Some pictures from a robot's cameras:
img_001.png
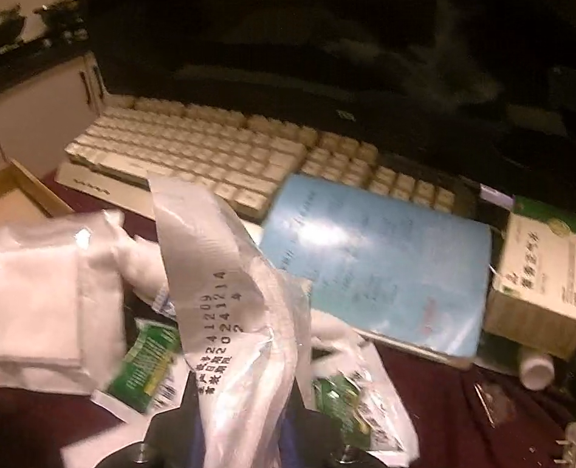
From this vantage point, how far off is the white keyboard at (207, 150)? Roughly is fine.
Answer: 37 cm
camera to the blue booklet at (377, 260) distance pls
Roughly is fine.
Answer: 27 cm
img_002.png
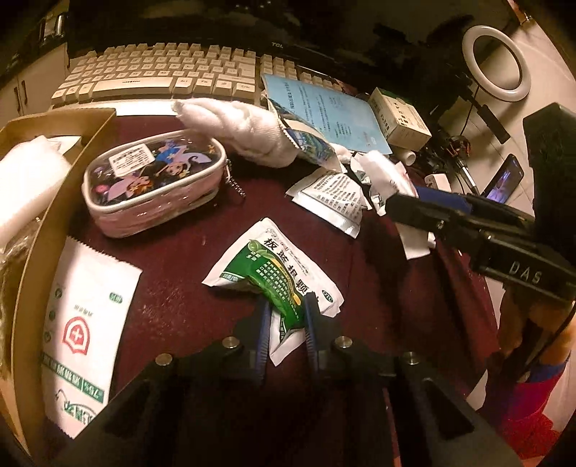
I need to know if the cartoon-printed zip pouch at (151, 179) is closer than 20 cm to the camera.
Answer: yes
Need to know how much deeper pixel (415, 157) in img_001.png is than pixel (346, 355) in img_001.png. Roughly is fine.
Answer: 11 cm
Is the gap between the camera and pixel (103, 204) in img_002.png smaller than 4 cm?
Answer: no
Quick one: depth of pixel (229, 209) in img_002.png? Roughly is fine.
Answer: 15 cm
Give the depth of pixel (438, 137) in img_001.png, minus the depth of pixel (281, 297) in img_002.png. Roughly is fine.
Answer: 20 cm
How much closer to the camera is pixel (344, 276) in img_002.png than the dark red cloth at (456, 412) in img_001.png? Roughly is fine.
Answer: 4 cm
